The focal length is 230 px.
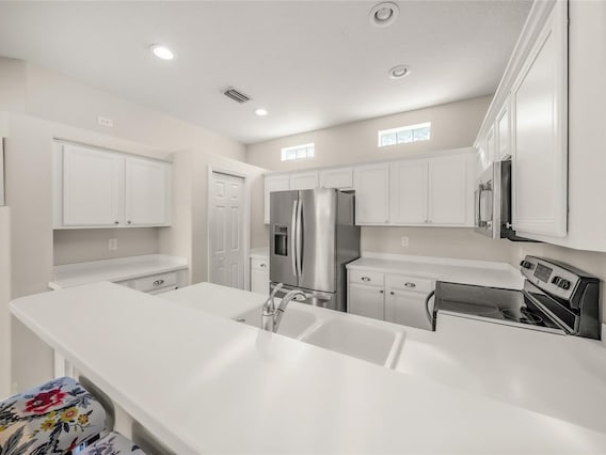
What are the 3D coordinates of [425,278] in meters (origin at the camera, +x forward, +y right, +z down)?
(2.35, 1.27, 0.52)

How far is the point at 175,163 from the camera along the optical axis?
3061mm

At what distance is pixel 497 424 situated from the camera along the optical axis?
39 centimetres

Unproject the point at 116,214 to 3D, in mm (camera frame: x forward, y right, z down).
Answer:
(2646, -1992, -147)

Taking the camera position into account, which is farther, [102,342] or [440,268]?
[440,268]

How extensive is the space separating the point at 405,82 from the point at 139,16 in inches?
92.9

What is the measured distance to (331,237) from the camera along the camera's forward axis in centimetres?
267

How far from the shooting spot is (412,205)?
2.73 m

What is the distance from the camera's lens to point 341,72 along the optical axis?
2.27 m

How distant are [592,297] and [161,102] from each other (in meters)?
4.05

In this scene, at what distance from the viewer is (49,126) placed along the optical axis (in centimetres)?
214

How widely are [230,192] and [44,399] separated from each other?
2.76m

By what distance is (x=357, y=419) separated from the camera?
0.41m

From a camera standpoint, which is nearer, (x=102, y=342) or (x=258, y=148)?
(x=102, y=342)

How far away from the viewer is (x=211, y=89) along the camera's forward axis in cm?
266

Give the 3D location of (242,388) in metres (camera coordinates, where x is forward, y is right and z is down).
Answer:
(0.50, -0.12, 0.34)

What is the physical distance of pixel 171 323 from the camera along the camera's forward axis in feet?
2.69

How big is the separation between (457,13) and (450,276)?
2123 millimetres

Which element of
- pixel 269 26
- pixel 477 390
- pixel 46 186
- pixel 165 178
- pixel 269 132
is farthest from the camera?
pixel 269 132

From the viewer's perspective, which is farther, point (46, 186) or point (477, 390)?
point (46, 186)

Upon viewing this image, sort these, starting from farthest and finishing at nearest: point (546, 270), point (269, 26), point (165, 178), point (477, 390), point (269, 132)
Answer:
point (269, 132) > point (165, 178) > point (269, 26) > point (546, 270) > point (477, 390)

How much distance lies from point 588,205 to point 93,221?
3463mm

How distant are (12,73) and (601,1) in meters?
3.91
